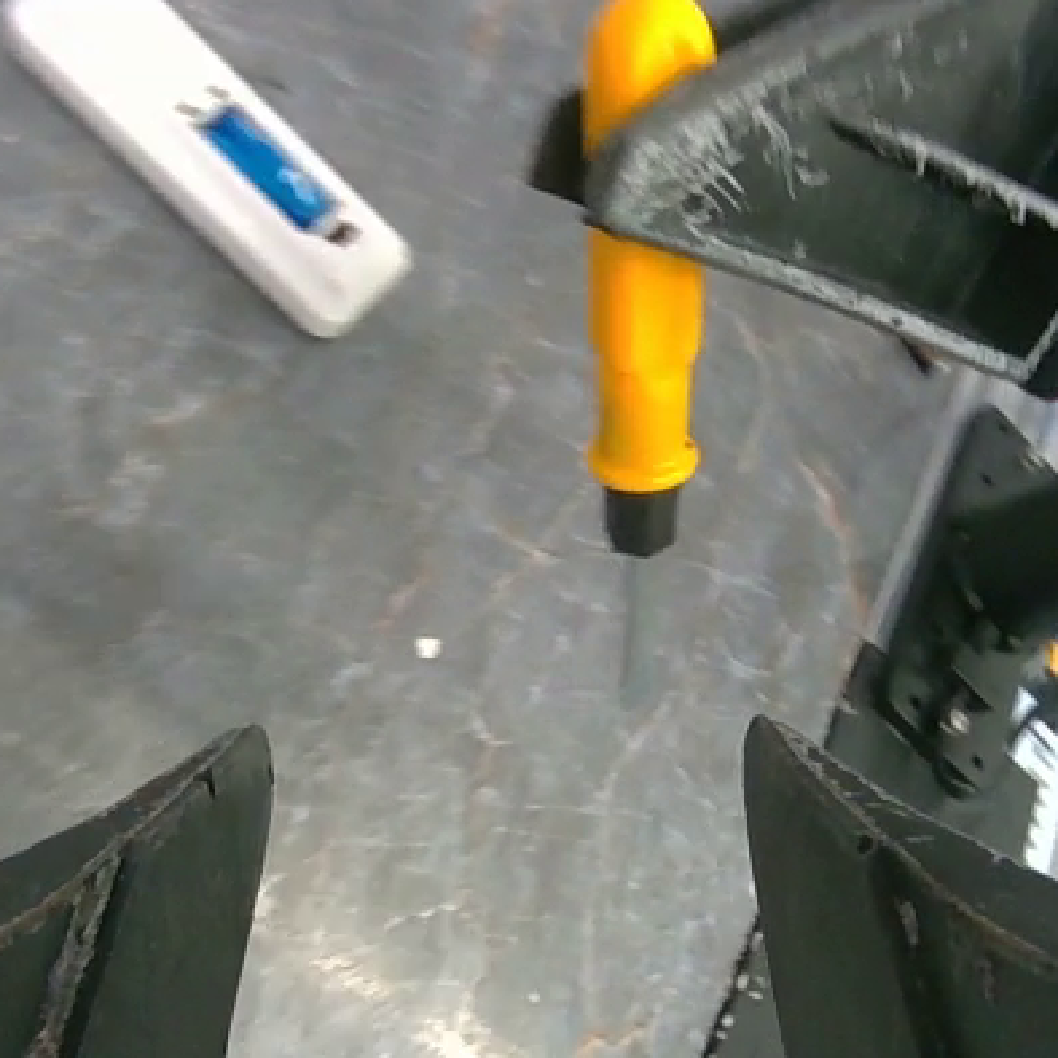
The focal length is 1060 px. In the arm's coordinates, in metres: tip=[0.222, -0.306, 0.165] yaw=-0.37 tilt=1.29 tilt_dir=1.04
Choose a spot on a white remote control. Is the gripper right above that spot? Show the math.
White remote control: pixel (92, 33)
Where the gripper would land: (220, 881)
Offset right in the image ≈ -0.070 m
Offset up in the image ≈ 0.237 m
Image right, in the arm's axes = (cos(yaw), sin(yaw)) = (cos(-0.37), sin(-0.37)) = (0.932, -0.362)
Image up, in the arm's axes = (-sin(yaw), cos(yaw)) = (0.362, 0.932)
Move = offset right × image right + offset up × image up = -0.070 × (0.932, -0.362) + 0.237 × (0.362, 0.932) = (0.021, 0.246) m
New position = tip + move = (0.222, -0.306) + (0.021, 0.246) = (0.243, -0.060) m
Length of the move = √(0.021² + 0.246²) = 0.247 m
Lined up (within 0.02 m)? 0.247 ≥ 0.02, so no
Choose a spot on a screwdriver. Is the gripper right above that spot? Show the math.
Screwdriver: pixel (648, 41)
Where the gripper would land: (220, 881)
Offset right in the image ≈ -0.007 m, ignoring height (the point only appears right of the landing spot because of the viewpoint)
Offset up in the image ≈ 0.081 m
Image right, in the arm's axes = (cos(yaw), sin(yaw)) = (cos(-0.37), sin(-0.37)) = (0.932, -0.362)
Image up, in the arm's axes = (-sin(yaw), cos(yaw)) = (0.362, 0.932)
Move = offset right × image right + offset up × image up = -0.007 × (0.932, -0.362) + 0.081 × (0.362, 0.932) = (0.023, 0.078) m
New position = tip + move = (0.222, -0.306) + (0.023, 0.078) = (0.245, -0.228) m
Length of the move = √(0.023² + 0.078²) = 0.081 m
Lined up (within 0.02 m)? 0.081 ≥ 0.02, so no
